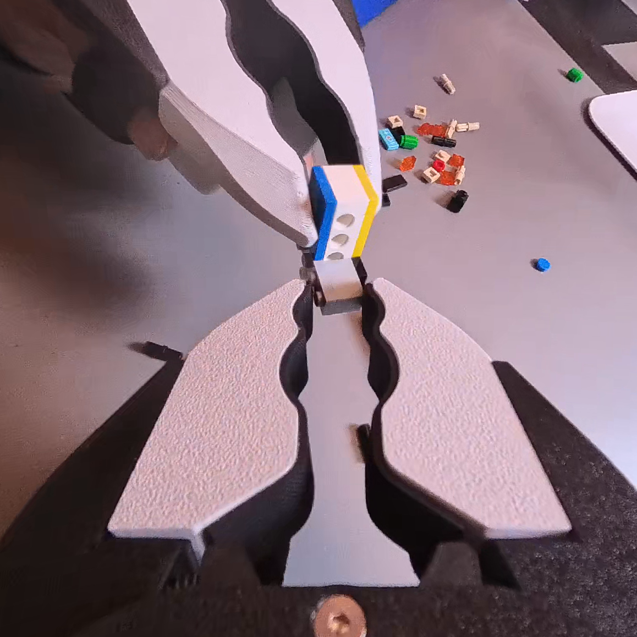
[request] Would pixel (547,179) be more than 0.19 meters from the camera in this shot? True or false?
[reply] true
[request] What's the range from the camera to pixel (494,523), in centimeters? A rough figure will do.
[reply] 6 centimeters
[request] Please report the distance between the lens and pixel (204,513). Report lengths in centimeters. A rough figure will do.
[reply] 7 centimeters
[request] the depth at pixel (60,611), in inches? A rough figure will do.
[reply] 2 inches
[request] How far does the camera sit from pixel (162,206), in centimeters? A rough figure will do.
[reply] 23 centimeters
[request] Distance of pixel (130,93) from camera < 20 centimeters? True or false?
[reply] true
